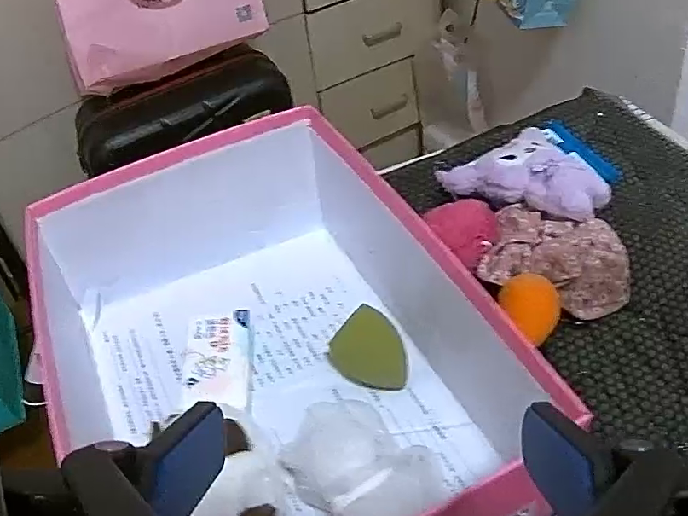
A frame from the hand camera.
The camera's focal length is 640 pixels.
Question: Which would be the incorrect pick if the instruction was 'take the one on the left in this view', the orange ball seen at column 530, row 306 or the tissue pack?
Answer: The orange ball

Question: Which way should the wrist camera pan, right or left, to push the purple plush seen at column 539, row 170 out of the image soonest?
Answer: Left

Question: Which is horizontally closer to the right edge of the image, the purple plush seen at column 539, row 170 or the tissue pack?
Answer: The purple plush

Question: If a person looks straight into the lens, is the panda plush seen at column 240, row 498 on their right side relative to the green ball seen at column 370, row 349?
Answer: Yes

